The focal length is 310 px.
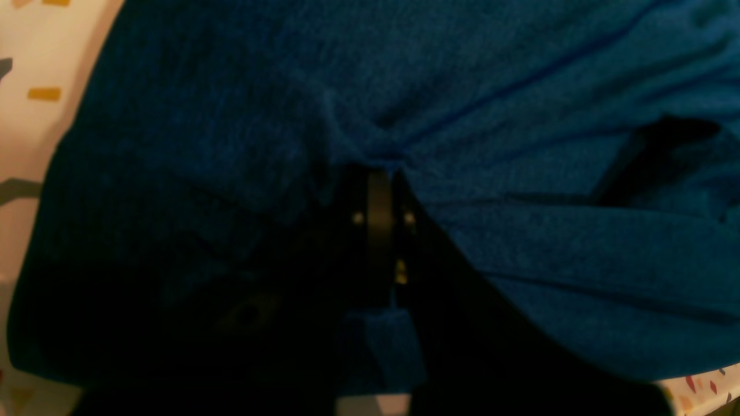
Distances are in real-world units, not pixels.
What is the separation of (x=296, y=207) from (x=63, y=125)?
0.069 m

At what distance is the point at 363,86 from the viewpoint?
4.28 inches

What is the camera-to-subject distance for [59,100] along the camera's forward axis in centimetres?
9.0

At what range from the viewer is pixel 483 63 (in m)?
0.120

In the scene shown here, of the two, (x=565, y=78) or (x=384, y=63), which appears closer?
(x=384, y=63)

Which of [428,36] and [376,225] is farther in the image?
[428,36]

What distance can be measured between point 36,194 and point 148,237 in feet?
0.105

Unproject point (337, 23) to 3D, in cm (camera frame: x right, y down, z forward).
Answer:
(-1.3, -6.4, 10.7)

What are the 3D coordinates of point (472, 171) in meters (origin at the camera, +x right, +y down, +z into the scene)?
(0.039, -0.016, 0.125)

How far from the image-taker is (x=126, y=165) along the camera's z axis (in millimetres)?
87

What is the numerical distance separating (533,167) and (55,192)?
160 mm

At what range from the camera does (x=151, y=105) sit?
9.0 centimetres

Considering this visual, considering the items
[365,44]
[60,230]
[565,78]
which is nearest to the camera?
[60,230]

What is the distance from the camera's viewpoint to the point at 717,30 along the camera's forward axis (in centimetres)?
16.4

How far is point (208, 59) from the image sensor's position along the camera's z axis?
9.3cm

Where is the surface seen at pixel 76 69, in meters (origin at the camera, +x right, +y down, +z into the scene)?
(-0.088, -0.042, 0.091)

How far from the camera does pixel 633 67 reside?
15.0cm

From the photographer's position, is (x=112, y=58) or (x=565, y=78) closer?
(x=112, y=58)

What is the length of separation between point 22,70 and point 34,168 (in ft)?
0.093

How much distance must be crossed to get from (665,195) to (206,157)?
206mm

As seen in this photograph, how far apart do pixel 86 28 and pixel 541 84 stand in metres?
0.159

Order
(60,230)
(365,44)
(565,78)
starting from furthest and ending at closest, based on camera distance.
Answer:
(565,78) → (365,44) → (60,230)

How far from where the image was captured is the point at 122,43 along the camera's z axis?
8.9 centimetres
